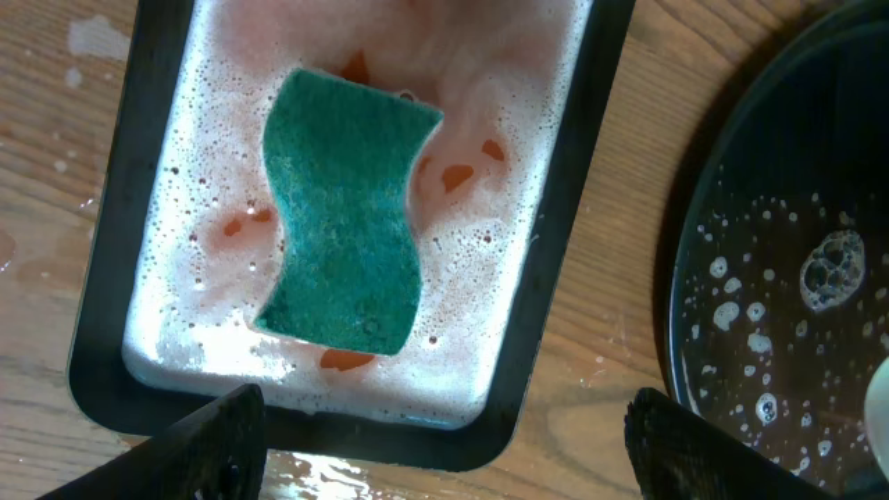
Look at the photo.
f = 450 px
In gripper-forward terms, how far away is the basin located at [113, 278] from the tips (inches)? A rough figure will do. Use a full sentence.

Along where the gripper points, the separation between its tips and the basin located at [113, 278] is 3 in.

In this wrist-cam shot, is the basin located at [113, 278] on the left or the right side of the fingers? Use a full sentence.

Aligning the TCP with the basin located at [113, 278] requires a shift to the left.

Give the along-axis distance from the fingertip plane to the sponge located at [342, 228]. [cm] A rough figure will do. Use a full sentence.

Measured along the approach axis, the fingertips are short of the sponge located at [342, 228] by 11 cm.

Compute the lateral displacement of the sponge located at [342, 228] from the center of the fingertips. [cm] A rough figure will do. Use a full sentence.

The left/right gap between the gripper fingers and the sponge located at [342, 228] measures 4 cm to the left.

